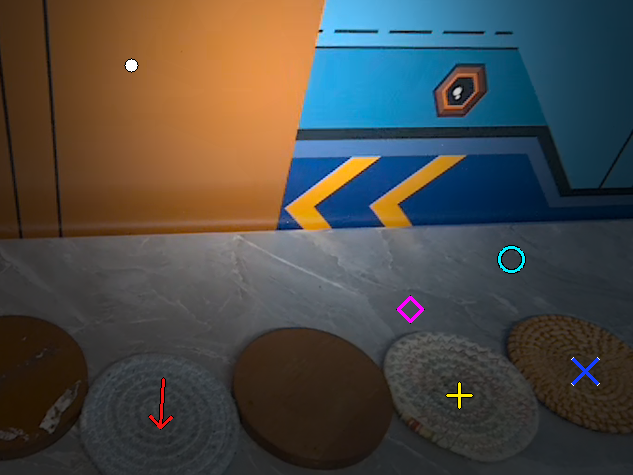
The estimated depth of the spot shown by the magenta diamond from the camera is 538 mm.
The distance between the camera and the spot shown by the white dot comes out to 480 mm.
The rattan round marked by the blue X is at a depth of 519 mm.
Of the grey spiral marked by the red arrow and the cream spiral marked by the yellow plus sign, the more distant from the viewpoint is the cream spiral.
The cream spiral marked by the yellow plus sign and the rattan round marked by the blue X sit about 110 mm from each other.
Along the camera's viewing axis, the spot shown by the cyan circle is 619 mm out.
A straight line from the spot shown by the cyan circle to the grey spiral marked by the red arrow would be 367 mm long.
